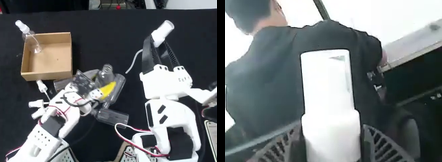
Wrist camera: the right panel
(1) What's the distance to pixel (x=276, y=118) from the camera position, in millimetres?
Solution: Maybe 936 millimetres.
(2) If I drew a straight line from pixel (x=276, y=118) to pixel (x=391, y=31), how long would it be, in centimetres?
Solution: I get 103.2 centimetres.
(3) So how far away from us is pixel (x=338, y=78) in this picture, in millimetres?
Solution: Roughly 125 millimetres from the viewpoint.
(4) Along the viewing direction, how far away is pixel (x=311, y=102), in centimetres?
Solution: Around 12.8 centimetres.
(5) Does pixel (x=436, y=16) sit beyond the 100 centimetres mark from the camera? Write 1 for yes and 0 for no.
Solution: 1
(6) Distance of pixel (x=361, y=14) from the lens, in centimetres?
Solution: Close to 173.7 centimetres.
